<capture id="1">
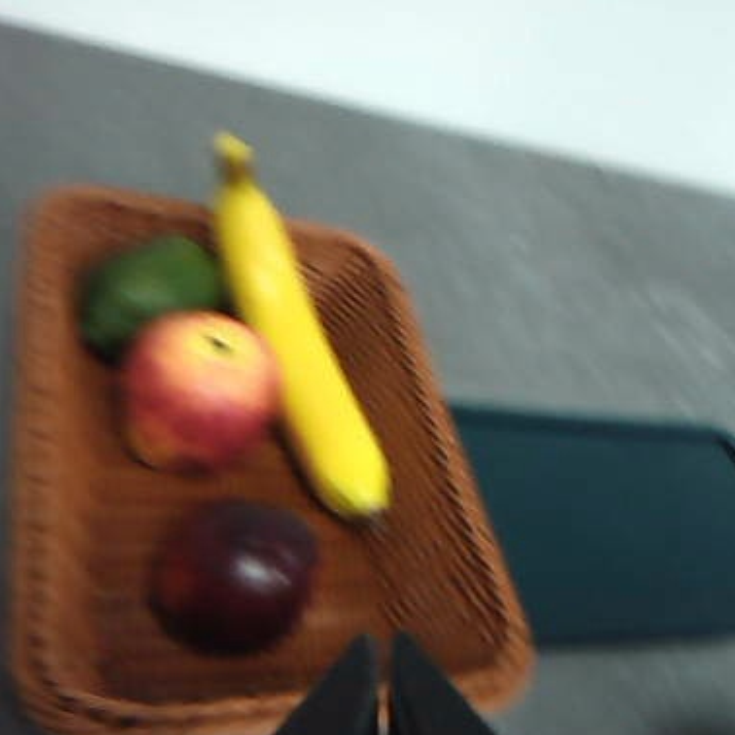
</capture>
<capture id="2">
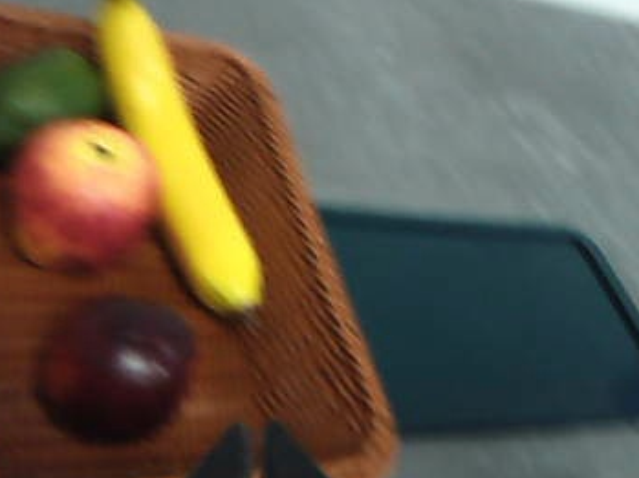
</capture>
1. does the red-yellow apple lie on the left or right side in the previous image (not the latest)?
Left.
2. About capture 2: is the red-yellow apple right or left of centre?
Left.
